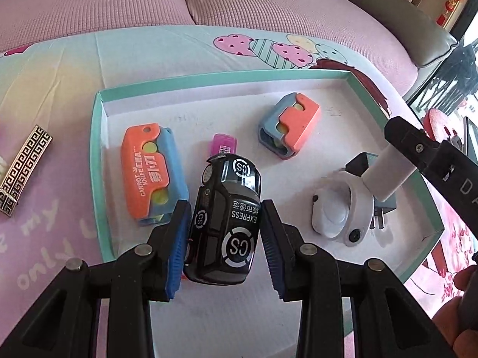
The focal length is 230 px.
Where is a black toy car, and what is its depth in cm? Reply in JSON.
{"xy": [224, 229], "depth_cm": 10.0}
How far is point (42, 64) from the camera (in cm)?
21.1
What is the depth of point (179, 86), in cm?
19.7
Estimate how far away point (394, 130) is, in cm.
11.9
